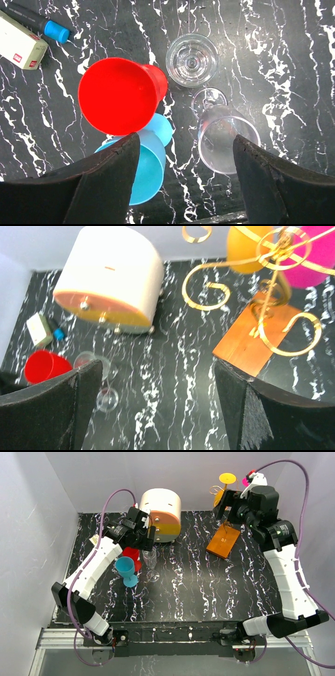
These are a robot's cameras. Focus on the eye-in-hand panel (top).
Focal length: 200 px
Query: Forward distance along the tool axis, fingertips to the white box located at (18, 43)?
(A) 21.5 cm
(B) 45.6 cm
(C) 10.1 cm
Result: A
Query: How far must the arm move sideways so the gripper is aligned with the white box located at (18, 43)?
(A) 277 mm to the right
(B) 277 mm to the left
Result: B
